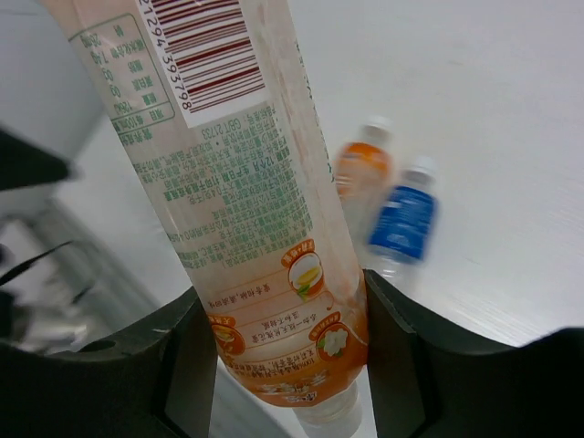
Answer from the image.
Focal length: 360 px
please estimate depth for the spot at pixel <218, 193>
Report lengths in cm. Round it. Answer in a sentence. In camera coordinates, the spot at pixel <218, 193> has a depth of 9 centimeters.
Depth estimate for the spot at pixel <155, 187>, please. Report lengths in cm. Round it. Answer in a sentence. The spot at pixel <155, 187> is at a depth of 9 centimeters.
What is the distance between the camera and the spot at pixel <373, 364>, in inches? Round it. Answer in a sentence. From the lens, the spot at pixel <373, 364> is about 5 inches away.
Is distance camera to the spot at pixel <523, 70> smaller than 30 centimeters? Nope
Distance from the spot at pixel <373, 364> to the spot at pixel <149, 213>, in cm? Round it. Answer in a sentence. The actual distance between the spot at pixel <149, 213> and the spot at pixel <373, 364> is close to 54 centimeters.
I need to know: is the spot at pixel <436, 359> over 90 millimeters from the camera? Nope
